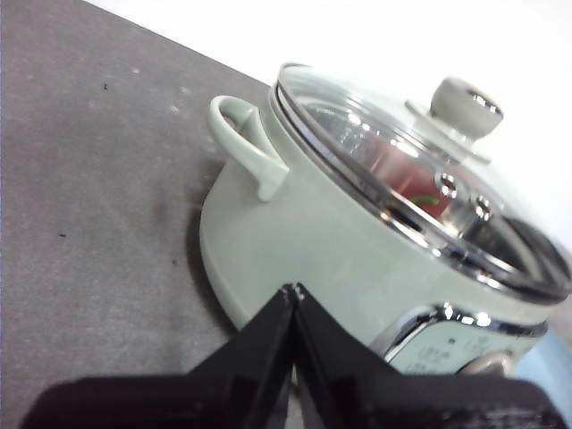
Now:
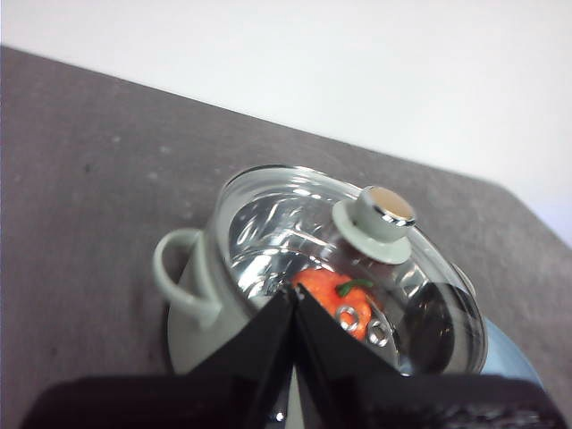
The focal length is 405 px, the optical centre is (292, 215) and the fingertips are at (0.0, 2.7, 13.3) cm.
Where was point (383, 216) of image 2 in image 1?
[475, 97]
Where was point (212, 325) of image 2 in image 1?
[275, 192]
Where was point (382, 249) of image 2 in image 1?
[465, 144]
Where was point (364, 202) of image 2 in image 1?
[450, 85]
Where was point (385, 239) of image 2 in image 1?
[472, 130]
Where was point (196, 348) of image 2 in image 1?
[248, 229]
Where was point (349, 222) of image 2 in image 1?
[428, 112]
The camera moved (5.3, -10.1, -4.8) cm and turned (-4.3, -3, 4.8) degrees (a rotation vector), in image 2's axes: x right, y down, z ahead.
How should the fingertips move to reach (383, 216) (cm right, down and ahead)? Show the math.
Same point in image 1: (475, 97)
Lens distortion: small
Corrected for the turn = (475, 97) rotated by (4.3, 3, -4.8) degrees = (494, 43)
Disparity in y = 43 - 216 = -173 px
Pixels from centre = 43 - 215 = -172 px
Depth = (focal length × move down - pixels from centre × move ahead) / disparity = (405 × (-10.1) - (-172) × (-4.8)) / (-173) = (-4090.5 - 825.6) / (-173) = -4916.1 / (-173) = 28.4 cm
Right of the camera = (x - centre x) × depth / focal length = (383 - 292) × 28.4 / 405 = 6.4 cm
Down from the camera = (y - centre y) × depth / focal length = (216 - 215) × 28.4 / 405 = 0.1 cm
From the fingertips = (right, down, depth) - fingertips = (6.4, 0.1, 28.4) - (0.0, 2.7, 13.3) = (6.4, -2.6, 15.1) cm
Between the fingers? no
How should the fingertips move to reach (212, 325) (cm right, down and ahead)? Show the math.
Same point in image 1: (275, 192)
Lens distortion: small
Corrected for the turn = (275, 192) rotated by (4.3, 3, -4.8) degrees = (293, 162)
Disparity in y = 162 - 325 = -163 px
Pixels from centre = 162 - 215 = -53 px
Depth = (focal length × move down - pixels from centre × move ahead) / disparity = (405 × (-10.1) - (-53) × (-4.8)) / (-163) = (-4090.5 - 254.4) / (-163) = -4344.9 / (-163) = 26.7 cm
Right of the camera = (x - centre x) × depth / focal length = (212 - 292) × 26.7 / 405 = -5.3 cm
Down from the camera = (y - centre y) × depth / focal length = (325 - 215) × 26.7 / 405 = 7.3 cm
From the fingertips = (right, down, depth) - fingertips = (-5.3, 7.3, 26.7) - (0.0, 2.7, 13.3) = (-5.3, 4.6, 13.4) cm
Between the fingers? no
